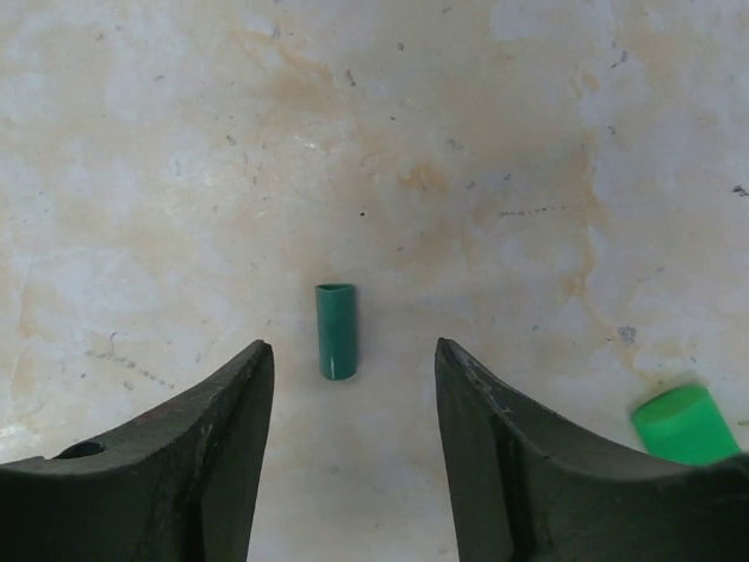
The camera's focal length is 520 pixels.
Do we move right or left to line up with the bright green cap @ [681, 428]? right
What lateral offset separates the dark teal pen cap @ [335, 294] from the gripper's fingertips? In centimeters, please. Use signs: + is right. -0.6
Range to the dark teal pen cap @ [335, 294]? In centimeters, please. 16.4
